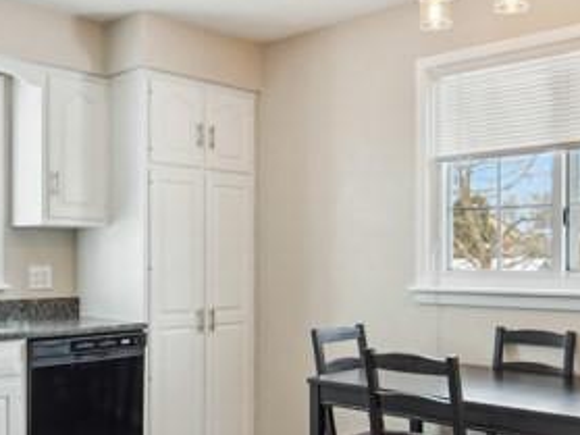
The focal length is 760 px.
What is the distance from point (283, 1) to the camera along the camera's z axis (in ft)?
12.4

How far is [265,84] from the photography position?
14.8ft

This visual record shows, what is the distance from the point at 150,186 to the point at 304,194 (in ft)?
2.84

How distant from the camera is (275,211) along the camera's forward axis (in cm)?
442

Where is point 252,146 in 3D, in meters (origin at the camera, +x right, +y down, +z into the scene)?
(-0.22, -0.41, 4.49)

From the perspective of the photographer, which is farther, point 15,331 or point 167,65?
point 167,65

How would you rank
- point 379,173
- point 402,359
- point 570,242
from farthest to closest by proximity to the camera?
1. point 379,173
2. point 570,242
3. point 402,359

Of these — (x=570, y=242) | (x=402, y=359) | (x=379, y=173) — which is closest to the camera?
(x=402, y=359)

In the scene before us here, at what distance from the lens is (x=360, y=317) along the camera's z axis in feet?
13.0

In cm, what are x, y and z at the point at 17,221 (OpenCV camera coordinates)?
(-142, 2, 396)

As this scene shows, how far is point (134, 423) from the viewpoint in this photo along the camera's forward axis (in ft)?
12.4

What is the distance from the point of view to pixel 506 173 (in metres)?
3.52

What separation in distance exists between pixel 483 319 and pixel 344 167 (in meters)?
1.13

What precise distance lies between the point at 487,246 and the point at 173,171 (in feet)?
5.43

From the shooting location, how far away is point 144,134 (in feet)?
12.9

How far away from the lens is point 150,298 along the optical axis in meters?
3.90

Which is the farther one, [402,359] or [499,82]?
[499,82]

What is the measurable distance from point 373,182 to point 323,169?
1.15 feet

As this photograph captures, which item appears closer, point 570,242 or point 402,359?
point 402,359

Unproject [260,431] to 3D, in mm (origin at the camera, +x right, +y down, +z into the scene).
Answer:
(-169, 1243, 4361)

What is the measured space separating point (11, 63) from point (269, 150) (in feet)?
4.85

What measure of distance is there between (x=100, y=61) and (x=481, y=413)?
2.74 m

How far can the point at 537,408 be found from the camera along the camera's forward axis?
243 centimetres
